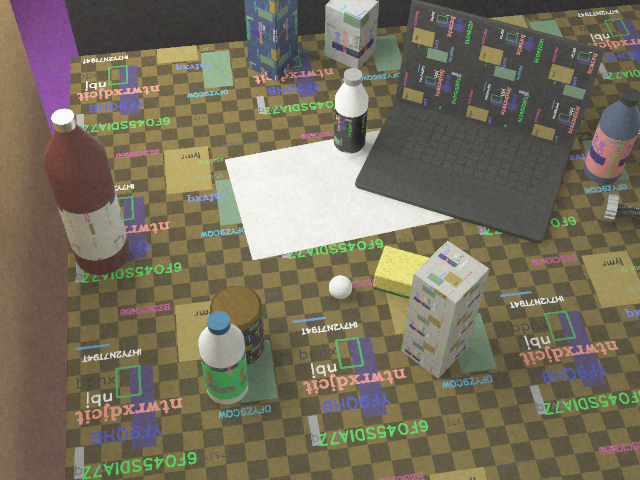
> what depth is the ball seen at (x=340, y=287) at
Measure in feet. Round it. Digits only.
5
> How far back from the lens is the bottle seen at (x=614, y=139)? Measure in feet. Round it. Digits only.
5
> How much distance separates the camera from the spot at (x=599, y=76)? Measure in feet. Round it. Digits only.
6
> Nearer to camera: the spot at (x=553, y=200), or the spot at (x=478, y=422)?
spot at (x=478, y=422)
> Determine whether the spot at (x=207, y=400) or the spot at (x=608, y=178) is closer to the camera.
spot at (x=207, y=400)
